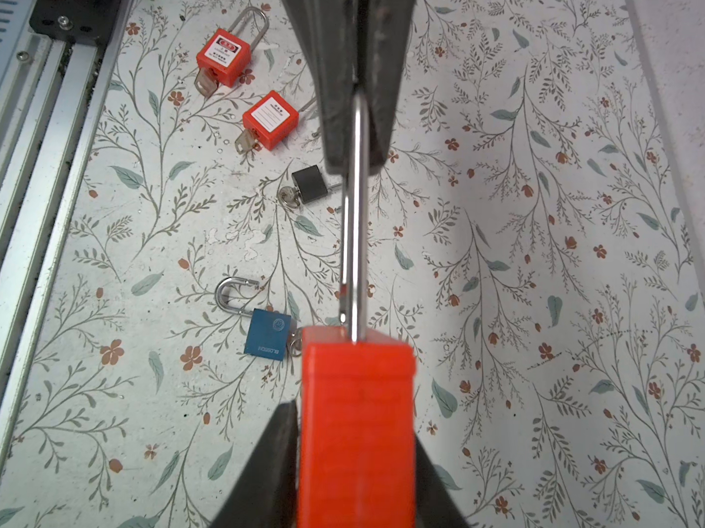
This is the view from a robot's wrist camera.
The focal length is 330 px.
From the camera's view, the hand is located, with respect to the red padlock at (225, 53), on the right.
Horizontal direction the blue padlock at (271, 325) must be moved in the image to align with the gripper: right.
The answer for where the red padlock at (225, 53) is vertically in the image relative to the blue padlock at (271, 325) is up.
